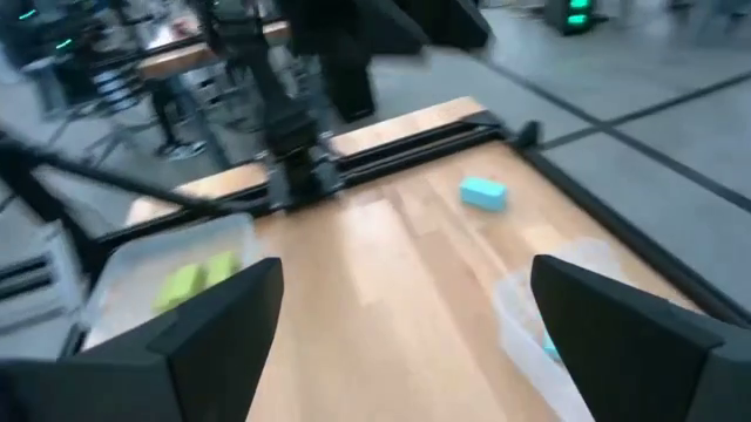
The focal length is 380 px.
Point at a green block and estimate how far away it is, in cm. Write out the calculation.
Location: (223, 264)
Edge pixels: (208, 273), (237, 258)
Apparent span = sqrt((237 - 208)**2 + (273 - 258)**2) = 33 px
Real span ~ 4.3 cm
Depth = focal length * real span / apparent span = 380 * 4.3 / 33 = 49.5 cm
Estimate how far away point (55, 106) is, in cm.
195.3
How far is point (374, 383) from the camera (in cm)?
39.8
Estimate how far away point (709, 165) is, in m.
1.735
